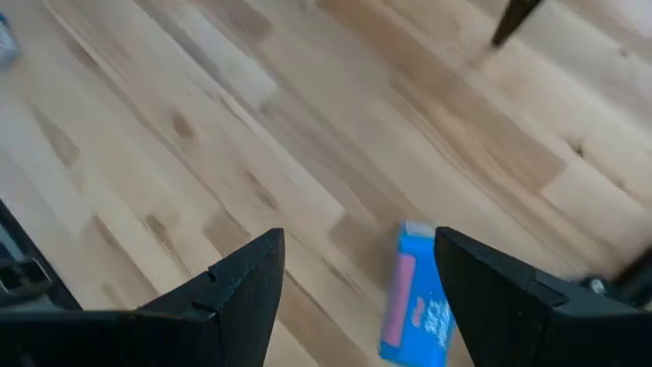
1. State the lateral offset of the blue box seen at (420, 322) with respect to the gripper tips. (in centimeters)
right 4.0 cm
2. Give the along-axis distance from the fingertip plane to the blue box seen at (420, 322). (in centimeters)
5.4 cm
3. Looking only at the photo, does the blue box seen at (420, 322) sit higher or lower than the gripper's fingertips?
lower
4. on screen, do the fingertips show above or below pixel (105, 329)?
above
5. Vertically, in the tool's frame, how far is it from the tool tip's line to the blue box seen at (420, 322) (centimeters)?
down 8.5 cm
